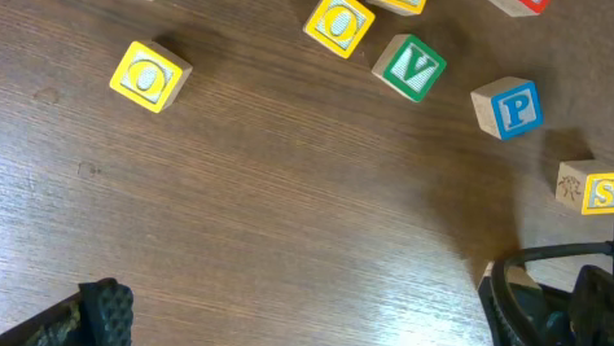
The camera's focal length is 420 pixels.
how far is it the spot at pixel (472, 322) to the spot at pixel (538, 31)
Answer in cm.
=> 23.2 cm
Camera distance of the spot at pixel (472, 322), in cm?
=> 34.3 cm
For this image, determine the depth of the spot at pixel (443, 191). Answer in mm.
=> 304 mm
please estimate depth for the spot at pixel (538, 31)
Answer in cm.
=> 27.1 cm
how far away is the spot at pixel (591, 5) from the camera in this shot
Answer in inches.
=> 10.5 in
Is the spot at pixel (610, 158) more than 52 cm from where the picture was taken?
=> no
